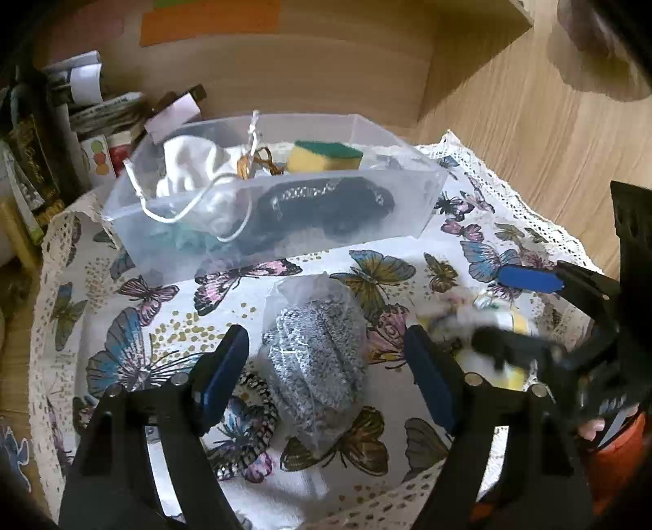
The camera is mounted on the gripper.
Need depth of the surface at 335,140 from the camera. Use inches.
about 11.9 in
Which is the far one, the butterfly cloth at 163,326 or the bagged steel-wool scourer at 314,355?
the butterfly cloth
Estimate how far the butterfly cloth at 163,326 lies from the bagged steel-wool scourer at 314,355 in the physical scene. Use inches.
about 4.0 in
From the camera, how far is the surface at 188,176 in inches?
about 5.2 in
